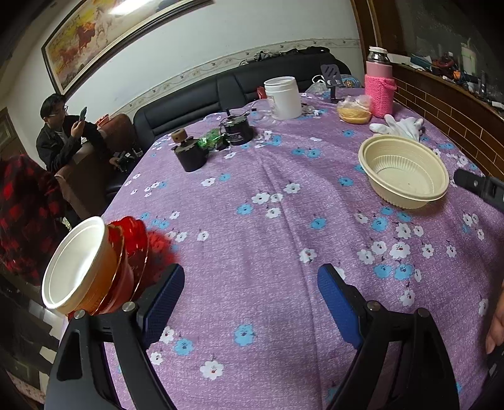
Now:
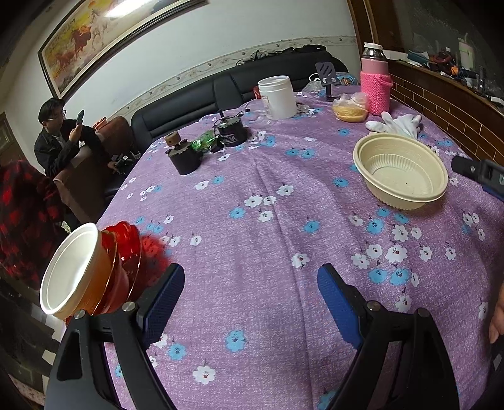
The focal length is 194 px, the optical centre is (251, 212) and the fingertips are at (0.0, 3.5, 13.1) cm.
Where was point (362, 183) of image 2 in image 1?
[366, 182]
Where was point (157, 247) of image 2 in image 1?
[163, 242]
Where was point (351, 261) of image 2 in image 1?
[357, 257]
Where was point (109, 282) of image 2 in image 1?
[116, 276]
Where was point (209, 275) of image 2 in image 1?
[216, 270]
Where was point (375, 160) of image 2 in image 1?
[379, 161]
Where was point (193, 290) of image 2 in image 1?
[201, 285]
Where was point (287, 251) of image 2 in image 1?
[295, 247]
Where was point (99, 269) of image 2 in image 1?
[105, 264]
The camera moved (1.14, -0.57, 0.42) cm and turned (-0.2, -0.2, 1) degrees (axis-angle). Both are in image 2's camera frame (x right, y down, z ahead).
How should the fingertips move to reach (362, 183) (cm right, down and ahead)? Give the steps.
In image 1: (366, 182)
Lens distortion: too large to triangulate
Estimated depth ≈ 24.8 cm
Right of the camera ≈ 16.3 cm
Down from the camera ≈ -4.3 cm
Offset = (right, down, depth) - fingertips = (16.3, -4.3, 24.8) - (0.0, 3.5, 13.1) = (16.3, -7.8, 11.7) cm
Would the fingertips close on that exact spot? no
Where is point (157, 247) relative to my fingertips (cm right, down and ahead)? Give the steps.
In image 1: (163, 242)
Lens distortion: small
Corrected for the turn = (163, 242) rotated by (0.2, 0.2, -1) degrees = (164, 243)
Parallax in x = 164 - 157 = 7 px, too small to triangulate
Estimated depth ≈ 28.3 cm
Right of the camera ≈ -15.1 cm
Down from the camera ≈ 5.6 cm
Offset = (right, down, depth) - fingertips = (-15.1, 5.6, 28.3) - (0.0, 3.5, 13.1) = (-15.1, 2.1, 15.2) cm
Would the fingertips close on that exact spot? no
